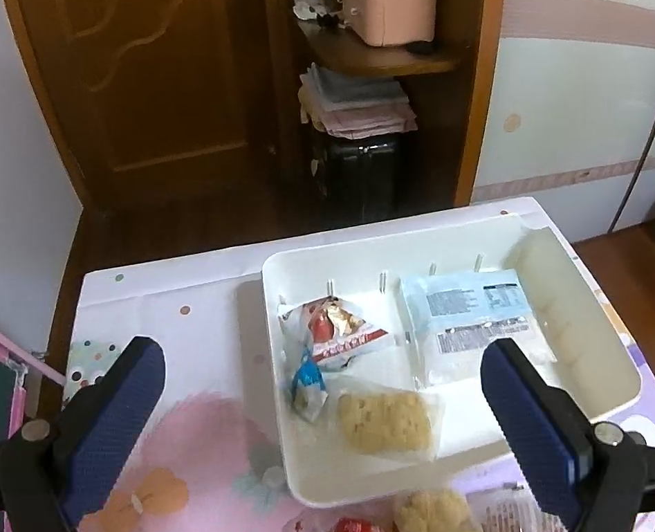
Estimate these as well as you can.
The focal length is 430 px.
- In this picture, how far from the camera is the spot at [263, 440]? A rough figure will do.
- The spot at [263, 440] sits about 15 inches away.
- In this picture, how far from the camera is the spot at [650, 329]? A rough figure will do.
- The spot at [650, 329] sits about 45 inches away.
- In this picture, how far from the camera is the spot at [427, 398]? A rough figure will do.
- The spot at [427, 398] sits about 15 inches away.
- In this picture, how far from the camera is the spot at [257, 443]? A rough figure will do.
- The spot at [257, 443] sits about 15 inches away.
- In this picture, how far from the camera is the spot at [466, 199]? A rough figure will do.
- The spot at [466, 199] sits about 42 inches away.
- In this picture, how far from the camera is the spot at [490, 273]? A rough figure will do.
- The spot at [490, 273] sits about 19 inches away.
